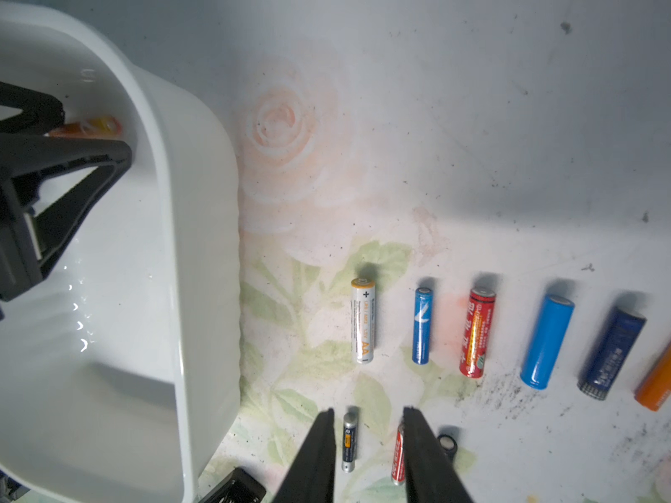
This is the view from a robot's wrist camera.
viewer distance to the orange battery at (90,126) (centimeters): 19
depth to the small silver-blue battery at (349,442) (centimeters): 20
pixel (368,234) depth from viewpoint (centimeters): 17
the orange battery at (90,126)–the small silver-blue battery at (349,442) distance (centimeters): 25
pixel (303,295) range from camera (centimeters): 19
